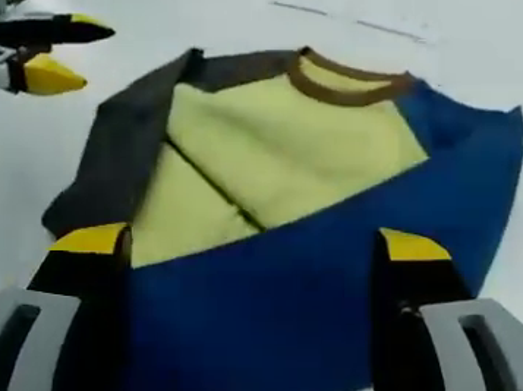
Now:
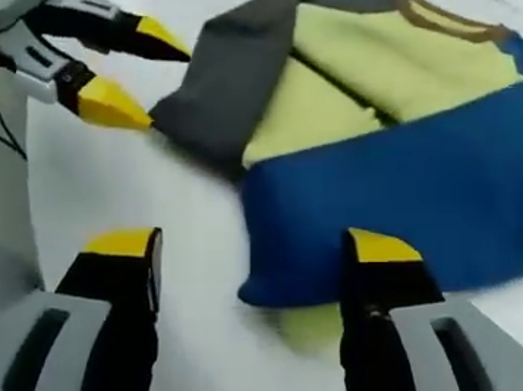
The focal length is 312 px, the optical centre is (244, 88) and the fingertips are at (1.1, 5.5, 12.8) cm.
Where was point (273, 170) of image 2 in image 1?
[141, 281]
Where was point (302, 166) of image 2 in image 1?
[164, 280]
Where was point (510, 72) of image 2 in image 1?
[406, 147]
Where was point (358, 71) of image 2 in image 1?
[229, 163]
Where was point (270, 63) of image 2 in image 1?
[145, 156]
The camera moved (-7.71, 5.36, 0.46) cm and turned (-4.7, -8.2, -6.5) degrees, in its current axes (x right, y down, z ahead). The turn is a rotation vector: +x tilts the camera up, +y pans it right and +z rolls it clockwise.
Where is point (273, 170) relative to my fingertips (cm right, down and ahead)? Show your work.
In image 1: (141, 281)
Lens distortion: too large to triangulate
Estimated depth ≈ 17.1 cm
Right of the camera = (x - centre x) · depth / focal length = (273 - 244) · 17.1 / 312 = 1.6 cm
Down from the camera = (y - centre y) · depth / focal length = (170 - 88) · 17.1 / 312 = 4.5 cm
From the fingertips = (right, down, depth) - fingertips = (1.6, 4.5, 17.1) - (1.1, 5.5, 12.8) = (0.5, -1.0, 4.3) cm
If I closed now, would that point be between the fingertips? no
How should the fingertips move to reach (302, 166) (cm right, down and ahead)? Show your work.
In image 1: (164, 280)
Lens distortion: too large to triangulate
Estimated depth ≈ 16.6 cm
Right of the camera ≈ 3.2 cm
Down from the camera ≈ 4.3 cm
From the fingertips = (right, down, depth) - fingertips = (3.2, 4.3, 16.6) - (1.1, 5.5, 12.8) = (2.1, -1.2, 3.8) cm
If I closed now, would that point be between the fingertips? no
